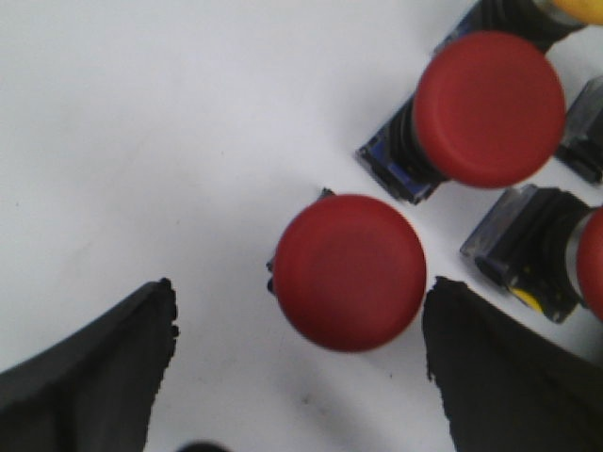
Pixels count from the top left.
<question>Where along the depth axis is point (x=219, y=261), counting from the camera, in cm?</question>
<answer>18.6 cm</answer>
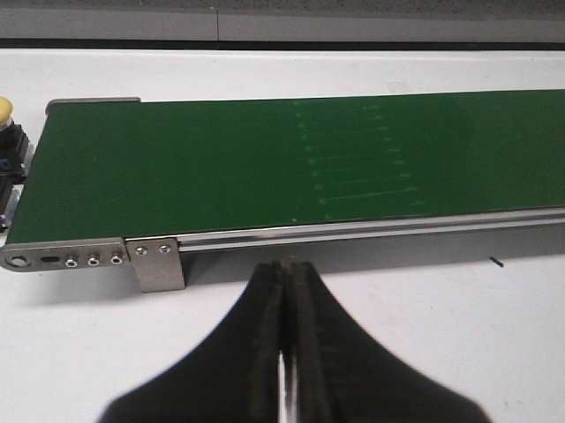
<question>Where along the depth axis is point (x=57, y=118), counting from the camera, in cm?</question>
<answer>37.1 cm</answer>
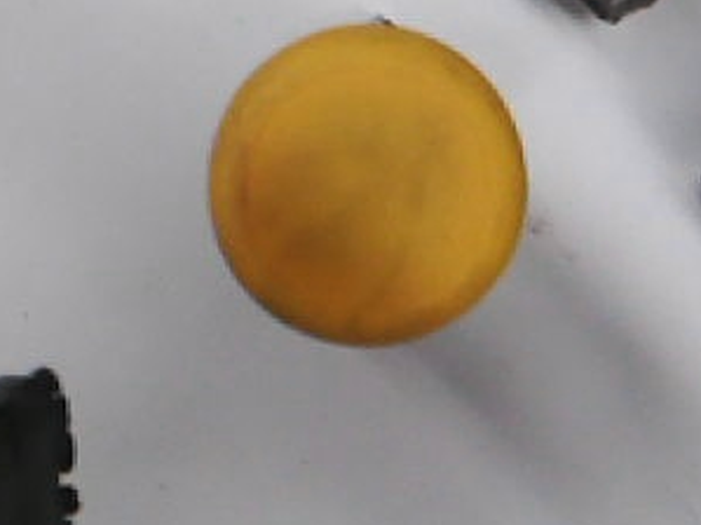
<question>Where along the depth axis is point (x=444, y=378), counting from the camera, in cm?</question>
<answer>21.5 cm</answer>
